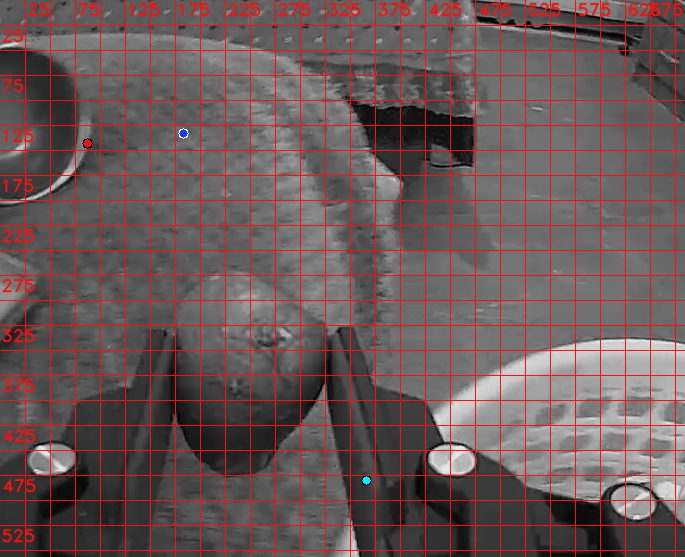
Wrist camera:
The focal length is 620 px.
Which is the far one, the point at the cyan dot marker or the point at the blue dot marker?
the point at the blue dot marker
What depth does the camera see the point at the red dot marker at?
30.9 centimeters
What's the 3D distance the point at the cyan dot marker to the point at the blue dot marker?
28.1 centimeters
